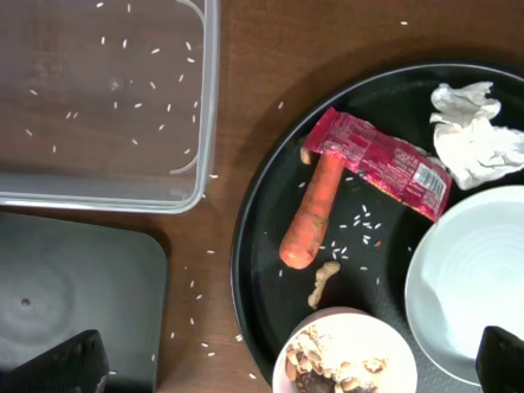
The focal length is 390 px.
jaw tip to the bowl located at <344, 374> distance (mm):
270
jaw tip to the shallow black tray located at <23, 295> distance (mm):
356
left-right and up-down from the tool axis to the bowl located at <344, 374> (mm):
44 right / 204 down
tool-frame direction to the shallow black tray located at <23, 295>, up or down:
down
